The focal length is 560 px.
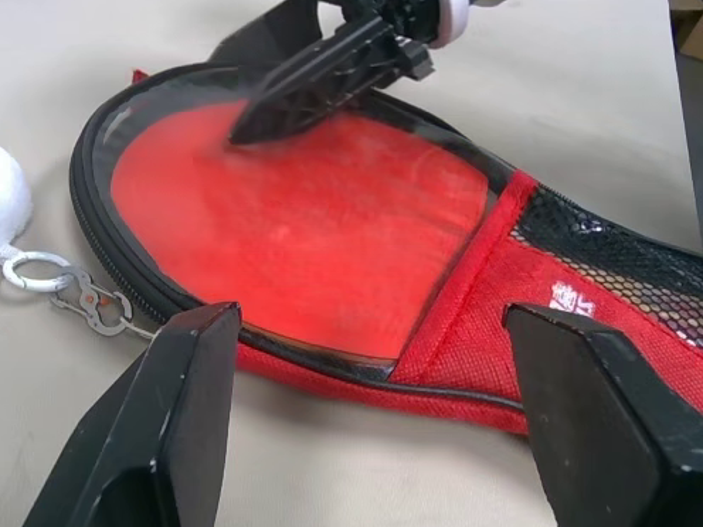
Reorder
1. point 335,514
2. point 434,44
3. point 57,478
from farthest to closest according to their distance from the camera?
point 434,44 > point 335,514 > point 57,478

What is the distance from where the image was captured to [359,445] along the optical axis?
16.6 centimetres

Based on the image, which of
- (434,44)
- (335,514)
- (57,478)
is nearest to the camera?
(57,478)

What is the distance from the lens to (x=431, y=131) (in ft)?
0.841

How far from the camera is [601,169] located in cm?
32.9

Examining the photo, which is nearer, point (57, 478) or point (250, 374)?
point (57, 478)

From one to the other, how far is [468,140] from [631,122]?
0.613 ft

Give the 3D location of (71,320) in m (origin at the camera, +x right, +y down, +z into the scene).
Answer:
(-0.089, 0.018, 0.175)

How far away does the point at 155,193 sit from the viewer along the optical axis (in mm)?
193

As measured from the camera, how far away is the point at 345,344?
0.547 feet

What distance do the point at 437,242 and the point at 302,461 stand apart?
0.092 metres

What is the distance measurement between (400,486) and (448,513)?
1.5 centimetres

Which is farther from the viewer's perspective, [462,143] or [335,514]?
[462,143]

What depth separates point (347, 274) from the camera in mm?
189

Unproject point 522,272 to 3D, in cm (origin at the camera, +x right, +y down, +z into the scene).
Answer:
(5.8, 0.3, 19.6)

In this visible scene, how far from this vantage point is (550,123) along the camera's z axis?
1.165 feet

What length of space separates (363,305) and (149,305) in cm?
6.5

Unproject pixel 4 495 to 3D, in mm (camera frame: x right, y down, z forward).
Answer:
(-88, 59, 138)

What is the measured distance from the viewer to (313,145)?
23.2cm

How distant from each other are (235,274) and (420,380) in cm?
6.5

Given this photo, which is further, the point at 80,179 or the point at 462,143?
the point at 462,143

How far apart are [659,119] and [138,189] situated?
35.7cm

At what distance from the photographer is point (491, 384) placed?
164mm
